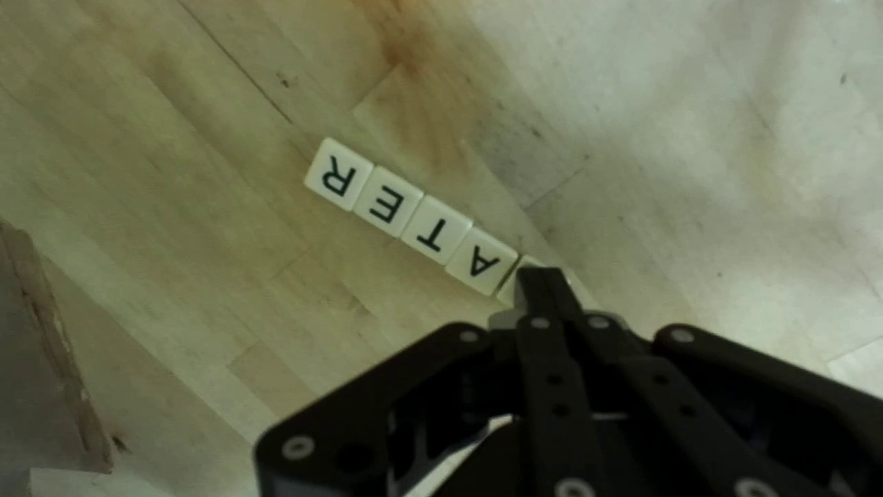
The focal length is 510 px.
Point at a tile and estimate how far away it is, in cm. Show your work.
Pixel: (339, 173)
Endpoints: (313, 159), (362, 188)
Span in the image = √((362 − 313)² + (188 − 159)²) = 57 px
Real span ≈ 1.8 cm
Depth = focal length × real span ÷ span in the image = 510 × 1.8 ÷ 57 = 16.1 cm
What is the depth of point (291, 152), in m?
0.17
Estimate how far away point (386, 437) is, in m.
0.09
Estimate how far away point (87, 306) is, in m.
0.21
